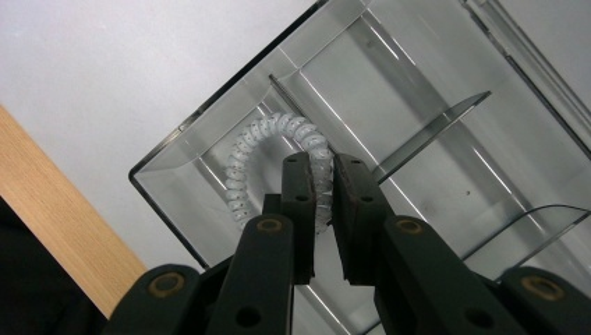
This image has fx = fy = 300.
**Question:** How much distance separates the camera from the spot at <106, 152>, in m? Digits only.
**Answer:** 0.150

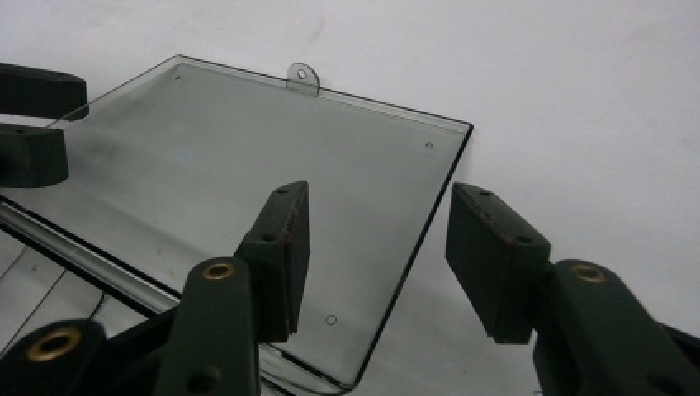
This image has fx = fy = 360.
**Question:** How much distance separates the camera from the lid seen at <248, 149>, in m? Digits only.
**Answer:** 0.182

